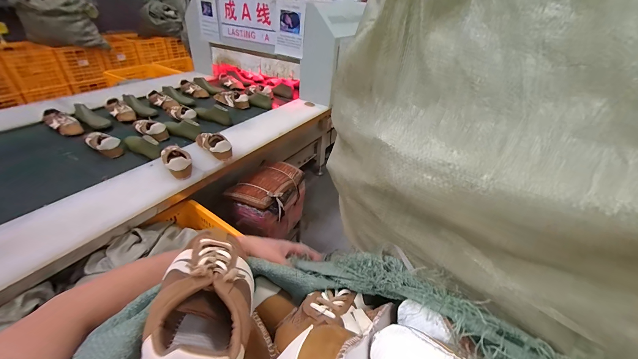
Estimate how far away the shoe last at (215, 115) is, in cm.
147.0
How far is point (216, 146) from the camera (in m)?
1.082
